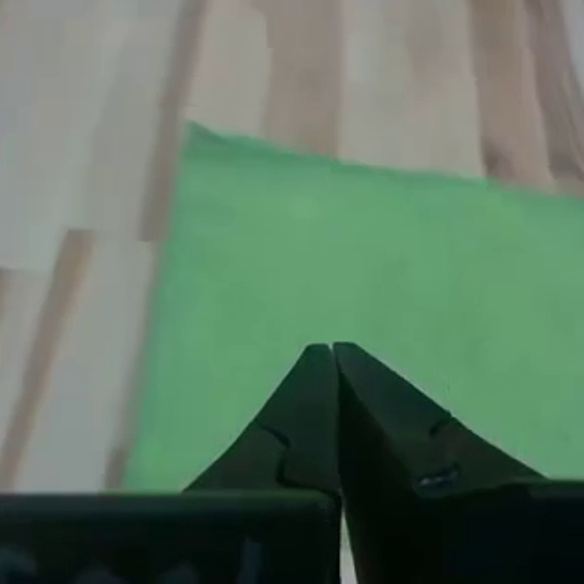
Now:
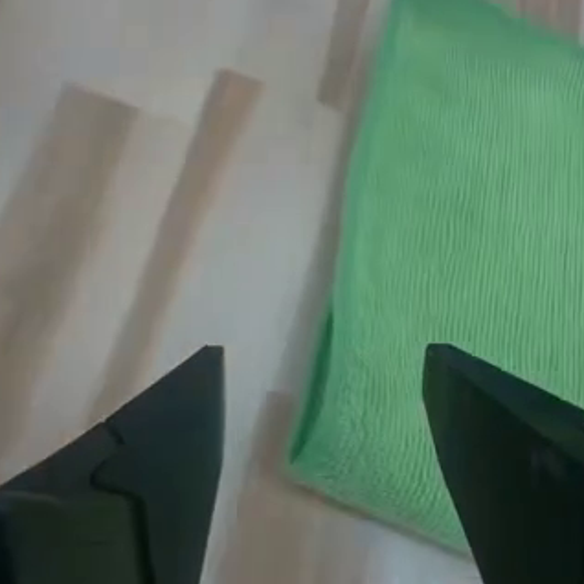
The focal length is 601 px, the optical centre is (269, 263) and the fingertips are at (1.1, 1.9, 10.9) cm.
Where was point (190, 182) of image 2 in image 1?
[49, 315]
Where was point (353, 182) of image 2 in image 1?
[164, 296]
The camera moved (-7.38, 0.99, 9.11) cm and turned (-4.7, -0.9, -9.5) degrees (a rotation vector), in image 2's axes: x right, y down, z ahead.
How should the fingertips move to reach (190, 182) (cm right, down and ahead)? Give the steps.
In image 1: (49, 315)
Lens distortion: small
Corrected for the turn = (49, 315) rotated by (4.7, 0.9, 9.5) degrees = (58, 230)
Parallax in x = 58 − 190 = -132 px
Pixels from centre = 58 − 269 = -211 px
Depth = (focal length × move right − pixels from centre × move ahead) / parallax = (601 × (-7.38) − (-211) × 9.11) / (-132) = (-4435.38 − (-1922.21)) / (-132) = -2513.17 / (-132) = 19.0 cm
Right of the camera = (x − centre x) × depth / focal length = (190 − 269) × 19.0 / 601 = -2.5 cm
Down from the camera = (y − centre y) × depth / focal length = (182 − 263) × 19.0 / 601 = -2.6 cm
Offset = (right, down, depth) − fingertips = (-2.5, -2.6, 19.0) − (1.1, 1.9, 10.9) = (-3.6, -4.5, 8.1) cm
If I closed now, would that point be between the fingertips? no
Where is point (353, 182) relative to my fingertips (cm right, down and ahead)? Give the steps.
In image 1: (164, 296)
Lens distortion: small
Corrected for the turn = (164, 296) rotated by (4.7, 0.9, 9.5) degrees = (174, 230)
Parallax in x = 174 − 353 = -179 px
Pixels from centre = 174 − 269 = -95 px
Depth = (focal length × move right − pixels from centre × move ahead) / parallax = (601 × (-7.38) − (-95) × 9.11) / (-179) = (-4435.38 − (-865.45)) / (-179) = -3569.93 / (-179) = 19.9 cm
Right of the camera = (x − centre x) × depth / focal length = (353 − 269) × 19.9 / 601 = 2.8 cm
Down from the camera = (y − centre y) × depth / focal length = (182 − 263) × 19.9 / 601 = -2.7 cm
Offset = (right, down, depth) − fingertips = (2.8, -2.7, 19.9) − (1.1, 1.9, 10.9) = (1.7, -4.6, 9.0) cm
If I closed now, would that point be between the fingertips? no
